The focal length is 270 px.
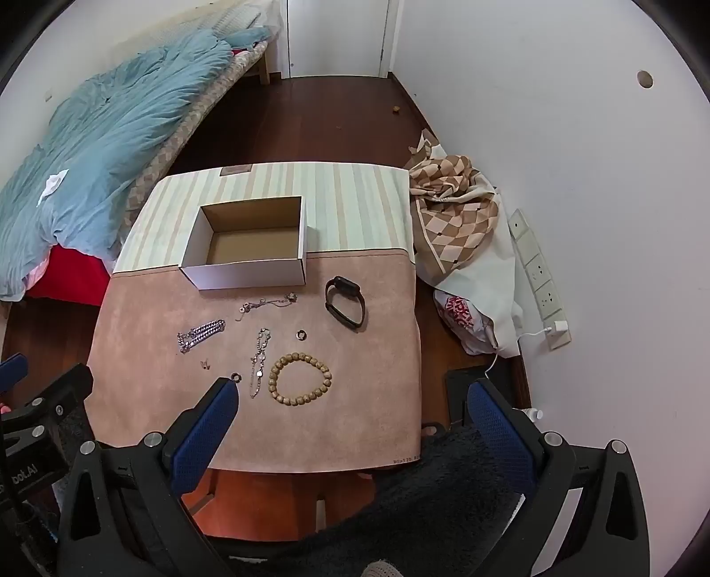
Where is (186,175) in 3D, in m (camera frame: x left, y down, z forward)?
(0.394, -0.299, 0.510)

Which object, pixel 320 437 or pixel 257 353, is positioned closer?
pixel 320 437

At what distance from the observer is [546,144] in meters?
0.526

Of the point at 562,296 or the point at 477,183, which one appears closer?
the point at 562,296

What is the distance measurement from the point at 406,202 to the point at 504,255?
44.8 centimetres

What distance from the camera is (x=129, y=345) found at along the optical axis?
0.339 meters

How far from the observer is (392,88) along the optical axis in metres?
1.718

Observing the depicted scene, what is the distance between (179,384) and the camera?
1.072 ft

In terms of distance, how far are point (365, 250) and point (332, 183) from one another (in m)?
0.174

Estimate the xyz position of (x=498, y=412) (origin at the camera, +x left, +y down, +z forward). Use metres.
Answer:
(-0.050, 0.038, 0.080)

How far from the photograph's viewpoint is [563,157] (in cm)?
47.8

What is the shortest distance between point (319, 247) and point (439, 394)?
597mm

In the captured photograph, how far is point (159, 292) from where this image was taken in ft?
1.260

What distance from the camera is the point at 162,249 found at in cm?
42.1

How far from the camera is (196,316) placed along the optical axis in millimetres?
373

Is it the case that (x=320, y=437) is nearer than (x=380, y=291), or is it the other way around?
(x=320, y=437)

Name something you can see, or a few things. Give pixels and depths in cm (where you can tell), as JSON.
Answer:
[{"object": "wooden bead bracelet", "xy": [301, 377]}, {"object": "pink mat", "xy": [147, 320], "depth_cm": 36.1}, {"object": "dark fuzzy seat", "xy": [422, 488], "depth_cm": 25.3}, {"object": "thin necklace", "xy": [266, 304]}, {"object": "slim silver bracelet", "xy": [260, 360]}, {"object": "thick silver chain", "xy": [199, 333]}]

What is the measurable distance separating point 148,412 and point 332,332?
0.313 m
